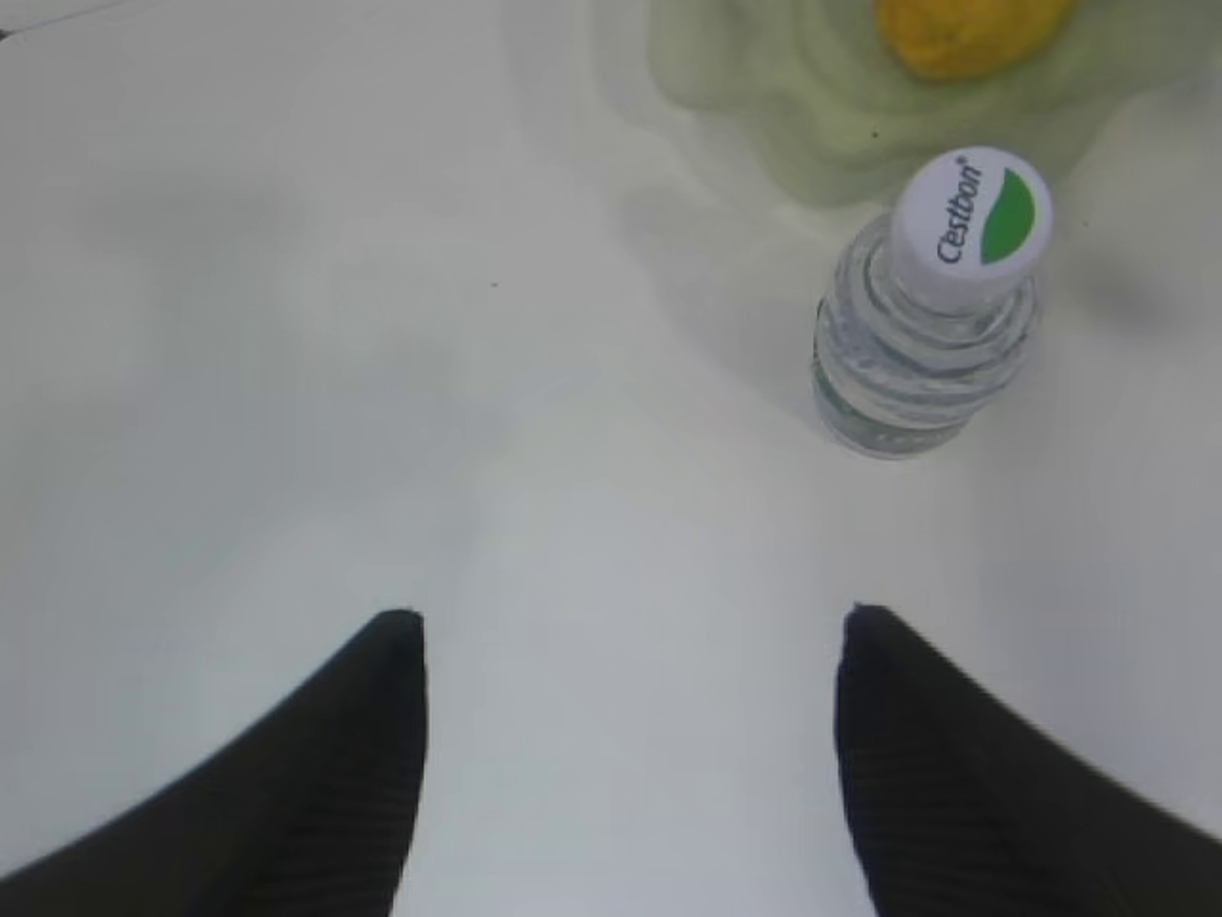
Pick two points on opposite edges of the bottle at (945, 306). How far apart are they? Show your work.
True size ≈ 5.1 cm
Edge pixels: (841, 260), (1024, 342)
Size in pixels = √((1024 − 841)² + (342 − 260)²) = 201 px
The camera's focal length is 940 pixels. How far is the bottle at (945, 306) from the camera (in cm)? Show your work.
Distance = focal length × true size / size in pixels = 940 × 5.1 / 201 = 23.9 cm
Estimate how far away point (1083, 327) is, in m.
0.362
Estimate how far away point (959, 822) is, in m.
0.084
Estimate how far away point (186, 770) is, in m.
0.403
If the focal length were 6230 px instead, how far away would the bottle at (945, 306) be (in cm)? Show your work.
Distance = focal length × true size / size in pixels = 6230 × 5.1 / 201 = 158.1 cm
